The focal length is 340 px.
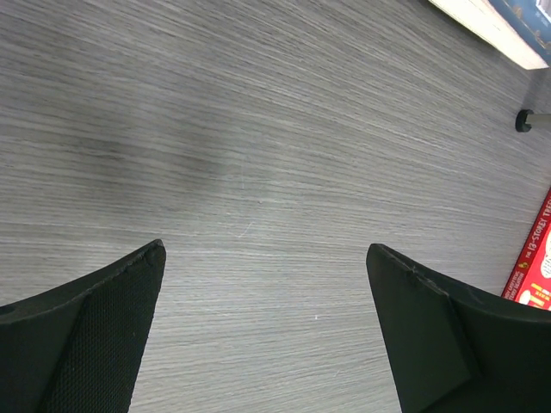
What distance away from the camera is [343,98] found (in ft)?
0.760

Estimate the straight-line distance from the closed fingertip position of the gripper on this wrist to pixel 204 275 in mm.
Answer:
77

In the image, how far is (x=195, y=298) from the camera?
211 millimetres

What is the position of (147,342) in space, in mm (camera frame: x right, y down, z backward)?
(-77, 81, -202)

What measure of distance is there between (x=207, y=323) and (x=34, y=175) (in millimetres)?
129

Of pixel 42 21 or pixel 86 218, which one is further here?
pixel 86 218

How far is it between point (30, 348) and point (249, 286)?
168 millimetres

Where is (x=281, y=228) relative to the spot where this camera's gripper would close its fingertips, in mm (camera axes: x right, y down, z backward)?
(7, -5, -82)

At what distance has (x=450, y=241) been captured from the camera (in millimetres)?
339

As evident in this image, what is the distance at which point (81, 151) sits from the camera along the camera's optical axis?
0.531 feet

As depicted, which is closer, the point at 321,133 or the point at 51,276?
the point at 51,276

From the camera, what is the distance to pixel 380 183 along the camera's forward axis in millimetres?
269

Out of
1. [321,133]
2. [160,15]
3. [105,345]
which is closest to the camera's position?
[105,345]

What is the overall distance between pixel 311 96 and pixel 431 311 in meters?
0.162

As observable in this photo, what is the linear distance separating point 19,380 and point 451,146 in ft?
1.081

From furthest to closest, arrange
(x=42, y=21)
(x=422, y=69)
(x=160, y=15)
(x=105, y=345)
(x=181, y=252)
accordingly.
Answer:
(x=422, y=69), (x=181, y=252), (x=160, y=15), (x=42, y=21), (x=105, y=345)

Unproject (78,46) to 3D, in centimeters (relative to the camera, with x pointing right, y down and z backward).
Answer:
(-9.0, -7.4, -15.2)

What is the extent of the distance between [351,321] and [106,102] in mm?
245

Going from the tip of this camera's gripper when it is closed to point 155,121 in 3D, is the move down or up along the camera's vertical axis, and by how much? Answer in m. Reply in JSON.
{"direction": "up", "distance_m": 0.063}

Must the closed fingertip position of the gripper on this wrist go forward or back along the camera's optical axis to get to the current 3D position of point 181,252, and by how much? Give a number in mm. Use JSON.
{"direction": "forward", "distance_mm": 50}

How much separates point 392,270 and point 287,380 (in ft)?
0.618

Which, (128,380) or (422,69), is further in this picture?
(422,69)

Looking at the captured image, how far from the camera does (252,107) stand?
20.0 cm

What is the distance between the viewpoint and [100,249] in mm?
177

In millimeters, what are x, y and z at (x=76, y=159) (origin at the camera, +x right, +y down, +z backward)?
(-97, -24, -162)

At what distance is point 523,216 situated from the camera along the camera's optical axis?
405mm

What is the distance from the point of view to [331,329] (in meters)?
0.280
